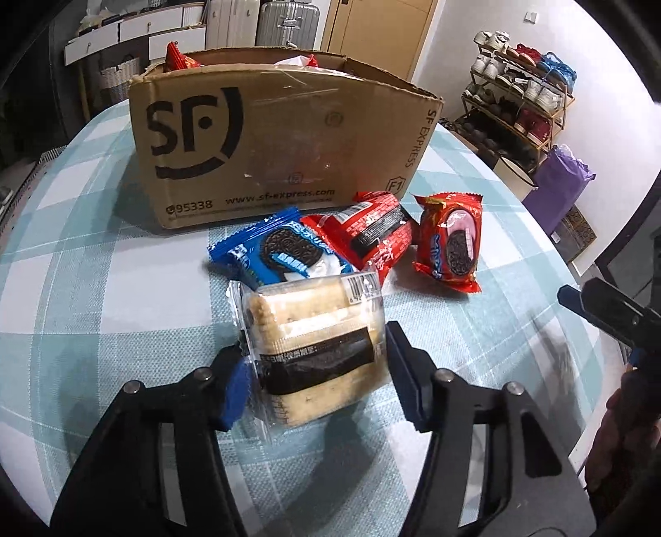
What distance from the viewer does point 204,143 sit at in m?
0.117

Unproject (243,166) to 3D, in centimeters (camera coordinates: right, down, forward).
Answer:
(-4.8, -5.6, 13.8)

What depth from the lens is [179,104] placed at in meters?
0.093

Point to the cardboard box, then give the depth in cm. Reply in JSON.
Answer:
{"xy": [265, 136], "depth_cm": 12.8}

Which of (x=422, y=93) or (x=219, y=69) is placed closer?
(x=219, y=69)

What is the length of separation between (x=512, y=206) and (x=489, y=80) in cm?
154.4

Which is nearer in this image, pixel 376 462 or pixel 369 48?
pixel 376 462

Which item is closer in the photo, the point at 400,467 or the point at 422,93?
the point at 400,467

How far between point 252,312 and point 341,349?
0.039 m

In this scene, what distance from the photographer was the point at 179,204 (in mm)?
141

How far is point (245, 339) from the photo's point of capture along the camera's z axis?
0.097 m

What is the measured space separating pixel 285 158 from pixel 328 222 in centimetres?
4.7

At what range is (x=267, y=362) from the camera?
3.51 inches

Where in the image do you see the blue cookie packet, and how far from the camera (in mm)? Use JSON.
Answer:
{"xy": [281, 252], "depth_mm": 128}

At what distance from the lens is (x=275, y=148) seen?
0.137 meters

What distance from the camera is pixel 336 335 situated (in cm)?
10.0

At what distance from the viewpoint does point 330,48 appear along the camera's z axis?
5.315ft

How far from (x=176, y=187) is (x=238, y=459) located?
0.152 metres

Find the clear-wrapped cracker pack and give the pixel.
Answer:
[316,347]

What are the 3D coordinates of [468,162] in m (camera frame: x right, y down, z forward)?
(0.239, -0.163, 0.353)
